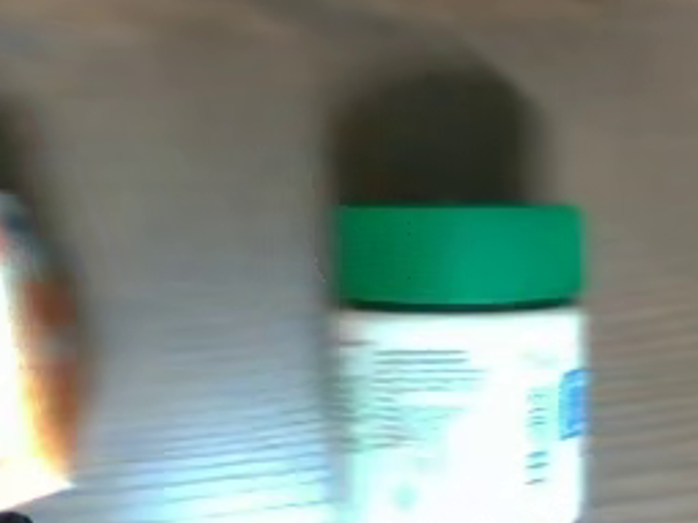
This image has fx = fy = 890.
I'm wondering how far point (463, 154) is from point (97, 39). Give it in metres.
0.109 m
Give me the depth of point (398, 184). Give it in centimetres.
26.6 cm
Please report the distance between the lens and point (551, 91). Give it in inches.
10.6 in
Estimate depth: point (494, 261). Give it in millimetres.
205 mm
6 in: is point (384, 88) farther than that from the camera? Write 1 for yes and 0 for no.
1
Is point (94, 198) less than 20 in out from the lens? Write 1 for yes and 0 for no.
1
